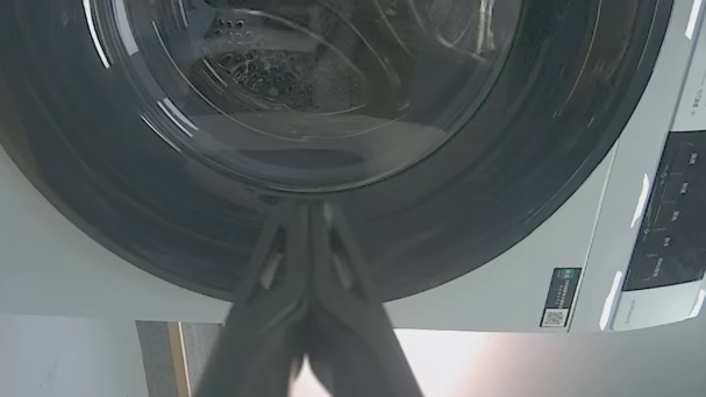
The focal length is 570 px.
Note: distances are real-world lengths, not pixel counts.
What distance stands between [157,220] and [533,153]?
11.90 inches

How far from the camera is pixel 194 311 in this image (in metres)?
0.56

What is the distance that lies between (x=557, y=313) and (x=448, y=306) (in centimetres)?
10.5

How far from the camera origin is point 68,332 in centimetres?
111.1

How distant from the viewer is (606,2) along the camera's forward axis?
38.6 cm

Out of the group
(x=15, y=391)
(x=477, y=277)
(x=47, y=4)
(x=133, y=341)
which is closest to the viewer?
(x=47, y=4)

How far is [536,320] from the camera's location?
0.55 m

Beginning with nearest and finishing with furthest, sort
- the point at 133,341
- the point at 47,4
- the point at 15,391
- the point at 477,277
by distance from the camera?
the point at 47,4 < the point at 477,277 < the point at 15,391 < the point at 133,341

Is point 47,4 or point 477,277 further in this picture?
point 477,277

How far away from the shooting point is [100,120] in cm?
43.3

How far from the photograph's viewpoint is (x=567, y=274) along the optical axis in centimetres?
53.1

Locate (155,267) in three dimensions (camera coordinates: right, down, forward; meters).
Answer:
(-0.166, 0.057, 0.474)

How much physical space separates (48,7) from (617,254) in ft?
1.66

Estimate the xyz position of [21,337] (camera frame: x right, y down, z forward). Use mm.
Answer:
(-562, 235, 948)

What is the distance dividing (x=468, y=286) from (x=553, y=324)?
0.304ft

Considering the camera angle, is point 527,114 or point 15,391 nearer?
point 527,114

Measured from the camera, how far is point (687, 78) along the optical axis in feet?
1.48

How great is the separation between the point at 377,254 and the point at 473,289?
0.12 m

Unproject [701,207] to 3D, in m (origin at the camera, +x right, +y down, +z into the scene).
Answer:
(0.303, 0.008, 0.514)

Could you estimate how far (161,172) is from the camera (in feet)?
1.50

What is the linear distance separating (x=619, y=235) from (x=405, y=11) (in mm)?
273

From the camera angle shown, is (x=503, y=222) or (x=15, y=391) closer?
(x=503, y=222)

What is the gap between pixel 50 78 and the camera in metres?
0.40
